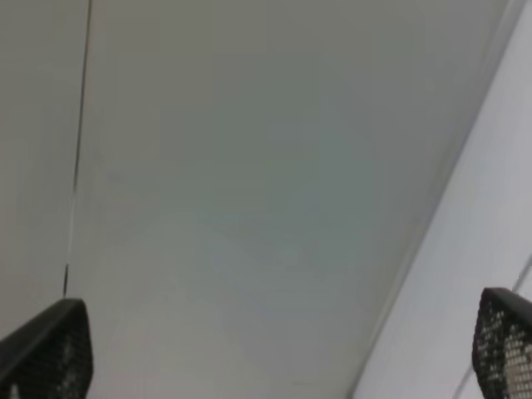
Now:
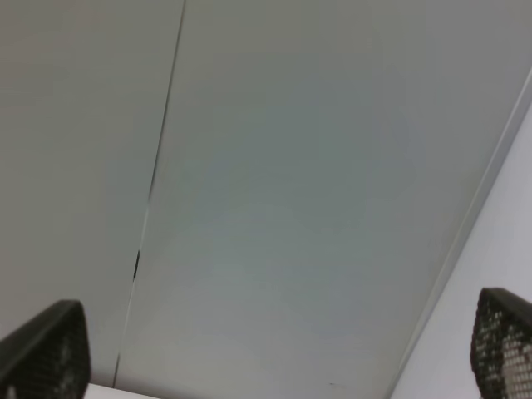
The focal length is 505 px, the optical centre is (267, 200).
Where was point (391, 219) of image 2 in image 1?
[358, 206]
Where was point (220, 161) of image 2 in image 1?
[164, 154]
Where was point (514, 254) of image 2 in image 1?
[492, 241]
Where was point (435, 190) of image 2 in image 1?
[403, 173]
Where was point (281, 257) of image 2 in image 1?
[240, 255]
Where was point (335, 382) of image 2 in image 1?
[303, 378]
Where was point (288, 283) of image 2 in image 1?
[249, 282]
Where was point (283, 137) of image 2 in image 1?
[236, 123]
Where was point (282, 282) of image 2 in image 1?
[242, 281]
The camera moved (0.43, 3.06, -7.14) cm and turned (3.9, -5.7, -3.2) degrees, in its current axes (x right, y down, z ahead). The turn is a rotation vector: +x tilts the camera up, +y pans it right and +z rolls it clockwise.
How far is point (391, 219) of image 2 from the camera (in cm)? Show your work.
Match in image 1: (358, 206)
Lens distortion: small
With the camera's turn undone = (358, 206) rotated by (-3.9, 5.7, 3.2) degrees = (410, 248)
Disparity in y = 248 - 219 = 29 px
Pixels from centre = 248 - 200 = 48 px
Depth = (focal length · move down - pixels from centre · move ahead) / disparity = (505 · 3.06 - 48 · (-7.14)) / 29 = (1545.3 - (-342.72)) / 29 = 1888.02 / 29 = 65.1 cm
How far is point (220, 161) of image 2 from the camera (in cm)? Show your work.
Match in image 1: (164, 154)
Lens distortion: small
With the camera's turn undone = (164, 154) rotated by (-3.9, 5.7, 3.2) degrees = (217, 185)
Disparity in y = 185 - 161 = 24 px
Pixels from centre = 185 - 200 = -15 px
Depth = (focal length · move down - pixels from centre · move ahead) / disparity = (505 · 3.06 - (-15) · (-7.14)) / 24 = (1545.3 - 107.1) / 24 = 1438.2 / 24 = 59.9 cm
